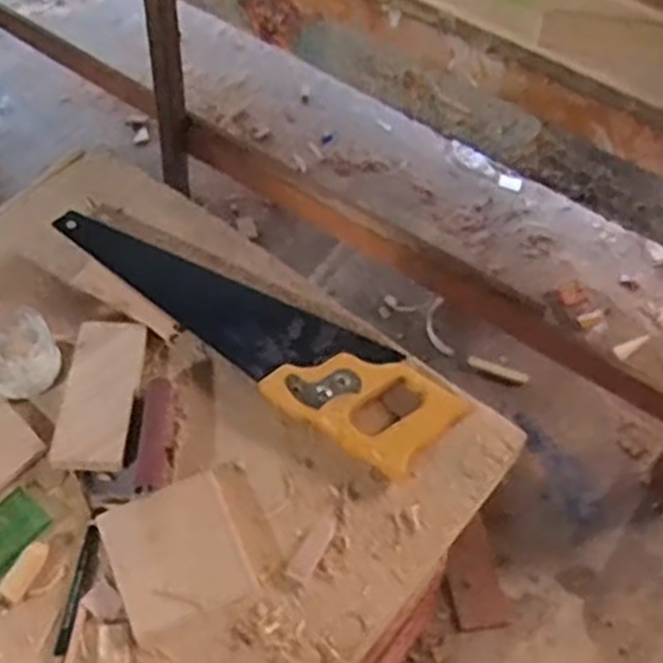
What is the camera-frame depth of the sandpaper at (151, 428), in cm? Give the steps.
Edges: (162, 377), (148, 492)
Actual size across the view ≈ 9.4 cm
Size in the image = √((162 − 148)² + (492 − 377)²) = 116 px
Focal length ≈ 830 px
Depth = focal length × actual size / size in the image = 830 × 9.4 / 116 = 67.3 cm
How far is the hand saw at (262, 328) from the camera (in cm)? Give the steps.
Edges: (66, 211), (434, 443)
Actual size across the view ≈ 38.7 cm
Size in the image = √((434 − 66)² + (443 − 211)²) = 435 px
Depth = focal length × actual size / size in the image = 830 × 38.7 / 435 = 73.8 cm
